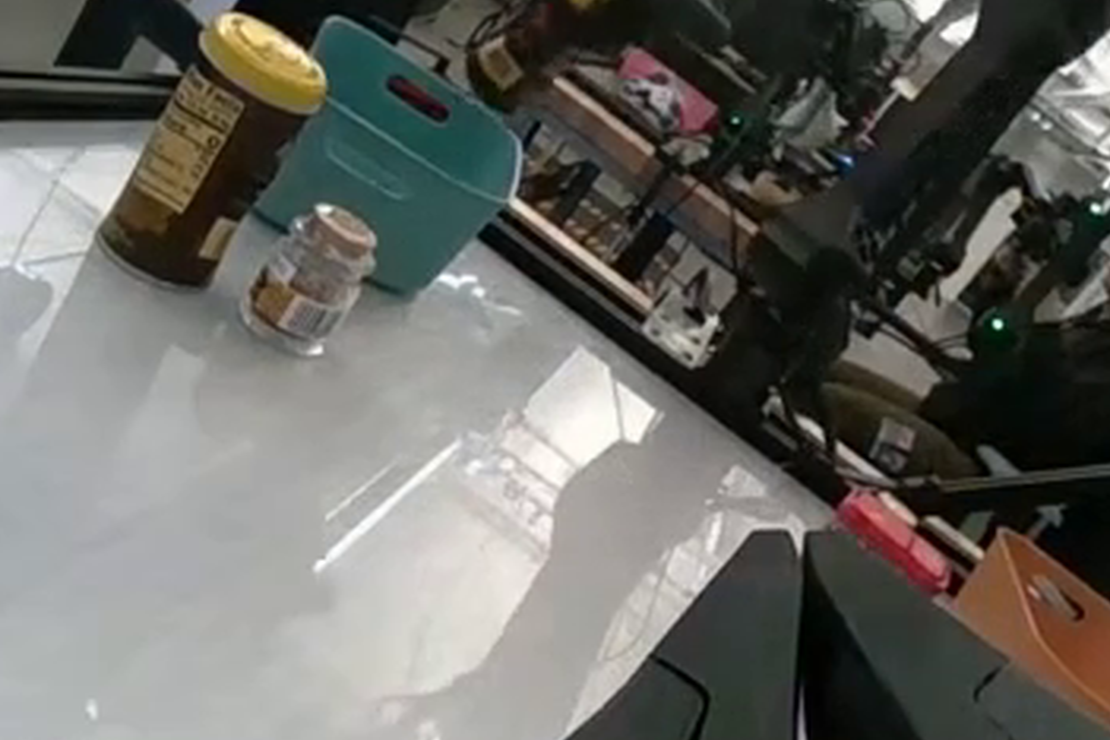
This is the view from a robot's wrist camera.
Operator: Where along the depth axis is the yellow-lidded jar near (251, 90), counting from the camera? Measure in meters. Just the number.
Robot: 0.404
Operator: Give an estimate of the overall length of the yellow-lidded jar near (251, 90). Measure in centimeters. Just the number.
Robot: 11.4
